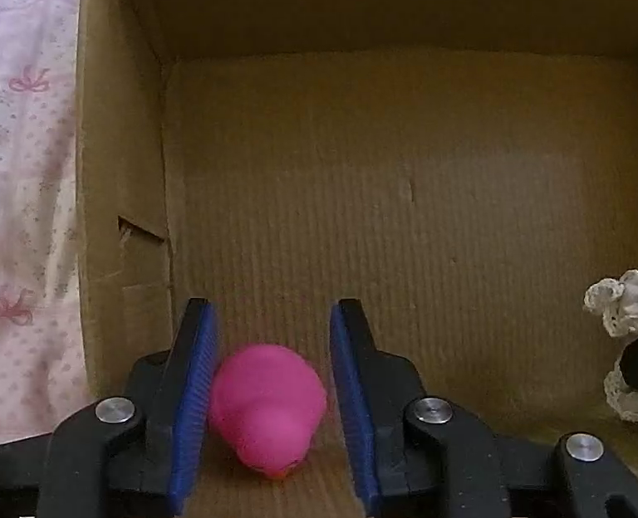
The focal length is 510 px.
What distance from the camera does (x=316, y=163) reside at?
8.49 inches

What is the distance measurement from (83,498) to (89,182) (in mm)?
74

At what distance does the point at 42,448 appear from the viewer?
7.0 centimetres

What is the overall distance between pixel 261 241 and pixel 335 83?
0.08 m

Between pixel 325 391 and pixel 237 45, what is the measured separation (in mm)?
148

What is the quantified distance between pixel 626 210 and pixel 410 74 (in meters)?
0.14

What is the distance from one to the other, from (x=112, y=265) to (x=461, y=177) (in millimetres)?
160

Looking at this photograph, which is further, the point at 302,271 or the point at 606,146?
the point at 606,146

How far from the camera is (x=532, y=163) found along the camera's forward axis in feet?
0.76

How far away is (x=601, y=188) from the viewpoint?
0.775 ft

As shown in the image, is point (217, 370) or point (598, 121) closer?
point (217, 370)

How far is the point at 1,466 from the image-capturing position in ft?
0.21

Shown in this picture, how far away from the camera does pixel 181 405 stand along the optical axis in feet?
0.26

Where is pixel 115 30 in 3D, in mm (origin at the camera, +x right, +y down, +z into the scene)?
(-58, -64, 127)

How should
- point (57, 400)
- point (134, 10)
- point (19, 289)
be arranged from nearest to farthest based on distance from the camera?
point (134, 10) → point (57, 400) → point (19, 289)

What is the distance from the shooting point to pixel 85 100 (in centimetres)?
10.5

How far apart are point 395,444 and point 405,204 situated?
0.16 meters

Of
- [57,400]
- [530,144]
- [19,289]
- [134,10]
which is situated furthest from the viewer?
[530,144]

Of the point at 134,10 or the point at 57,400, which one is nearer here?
the point at 134,10

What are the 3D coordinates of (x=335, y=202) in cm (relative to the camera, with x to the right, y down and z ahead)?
(0.7, -2.4, 21.6)

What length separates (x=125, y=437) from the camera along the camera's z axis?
0.237ft

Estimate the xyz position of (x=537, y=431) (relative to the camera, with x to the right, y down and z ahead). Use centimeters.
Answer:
(9.9, 8.0, 20.8)

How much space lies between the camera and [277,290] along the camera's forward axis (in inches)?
8.33
